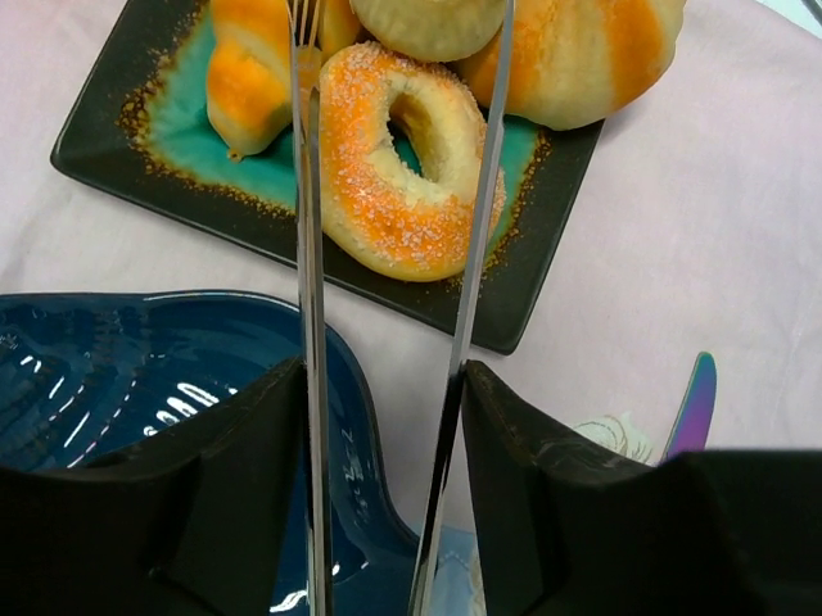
The Euclidean distance from the gripper fingertips to the blue bowl near (117,386) is 11.6 centimeters.
In the pointing direction, the distance still to close between the jaws and the bread near (430,19) is 10.5 centimeters.
The bread near (430,19) lies to the gripper's right.
Measured along the approach axis, the fingertips are short of the bagel near (400,168) by 8.1 centimeters.
I need to move sideways to line up with the bagel near (400,168), and the move is 0.4 centimeters to the right.
